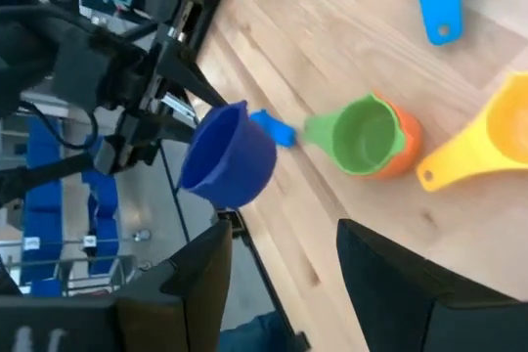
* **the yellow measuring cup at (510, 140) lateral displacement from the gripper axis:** 0.20 meters right
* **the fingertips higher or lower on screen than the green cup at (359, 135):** lower
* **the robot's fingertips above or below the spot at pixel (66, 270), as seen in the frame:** above
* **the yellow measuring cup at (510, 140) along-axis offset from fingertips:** 0.15 meters
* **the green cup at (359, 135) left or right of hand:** right
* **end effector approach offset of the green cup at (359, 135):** 0.26 meters
